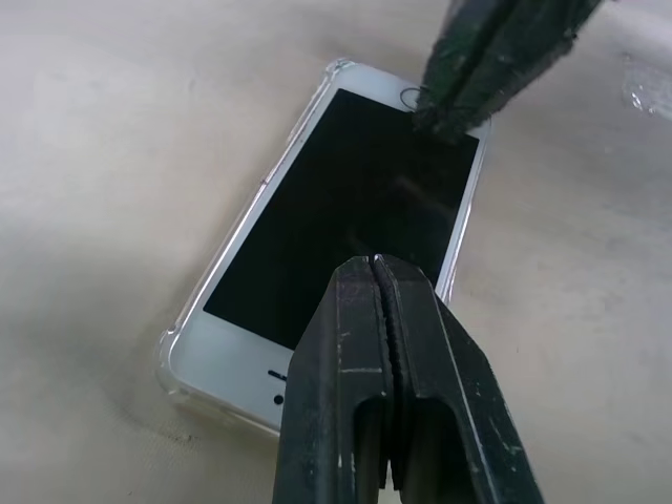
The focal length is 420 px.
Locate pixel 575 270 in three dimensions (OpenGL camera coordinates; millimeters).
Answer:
(74, -5, -126)

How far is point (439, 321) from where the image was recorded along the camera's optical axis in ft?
0.216

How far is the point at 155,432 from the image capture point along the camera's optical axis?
91mm

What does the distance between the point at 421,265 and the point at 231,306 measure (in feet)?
0.169

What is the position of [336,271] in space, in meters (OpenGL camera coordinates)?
(0.000, -0.004, -0.083)

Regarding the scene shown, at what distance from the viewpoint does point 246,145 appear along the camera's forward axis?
13.3 cm

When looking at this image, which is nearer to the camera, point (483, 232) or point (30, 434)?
point (30, 434)

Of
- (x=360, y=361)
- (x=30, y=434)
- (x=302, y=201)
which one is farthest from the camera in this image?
(x=302, y=201)

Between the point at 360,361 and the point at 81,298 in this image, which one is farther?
the point at 81,298

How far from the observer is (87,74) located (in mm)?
140

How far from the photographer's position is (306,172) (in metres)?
0.124

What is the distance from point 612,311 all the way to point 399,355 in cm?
9.4

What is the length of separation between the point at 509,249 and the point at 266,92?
0.097m

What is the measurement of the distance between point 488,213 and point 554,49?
0.159 feet

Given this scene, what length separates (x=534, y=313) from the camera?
0.116 m

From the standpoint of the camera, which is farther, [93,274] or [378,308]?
[93,274]

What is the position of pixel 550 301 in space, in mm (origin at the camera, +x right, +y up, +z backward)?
(62, -14, -119)

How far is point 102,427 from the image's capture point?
0.298ft

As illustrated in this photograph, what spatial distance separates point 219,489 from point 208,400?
0.72 inches

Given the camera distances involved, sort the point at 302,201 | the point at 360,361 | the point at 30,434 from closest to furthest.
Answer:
the point at 360,361, the point at 30,434, the point at 302,201

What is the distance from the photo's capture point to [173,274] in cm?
10.9

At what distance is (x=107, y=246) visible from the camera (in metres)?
0.112

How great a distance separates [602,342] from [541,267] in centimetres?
2.6
